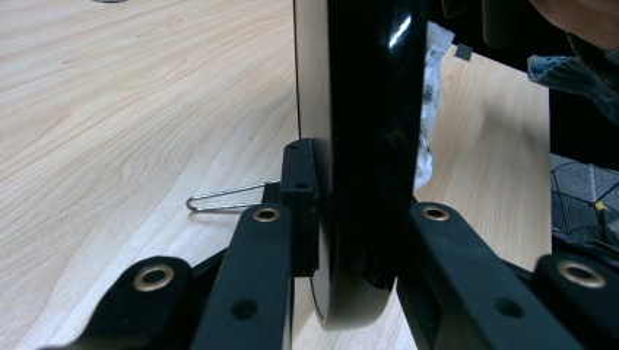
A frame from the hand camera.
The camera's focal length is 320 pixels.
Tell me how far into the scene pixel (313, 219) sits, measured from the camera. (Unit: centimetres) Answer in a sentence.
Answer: Seen from the camera, pixel (313, 219) lies at a depth of 8.3 centimetres.
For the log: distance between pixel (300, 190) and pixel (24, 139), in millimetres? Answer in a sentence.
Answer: In the real scene, pixel (300, 190) and pixel (24, 139) are separated by 234 millimetres, point to point.
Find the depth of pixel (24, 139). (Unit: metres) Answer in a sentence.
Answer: Pixel (24, 139) appears at a camera distance of 0.214 metres.
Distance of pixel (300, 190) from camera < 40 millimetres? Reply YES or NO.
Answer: NO
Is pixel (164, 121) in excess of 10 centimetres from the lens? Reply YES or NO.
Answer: YES
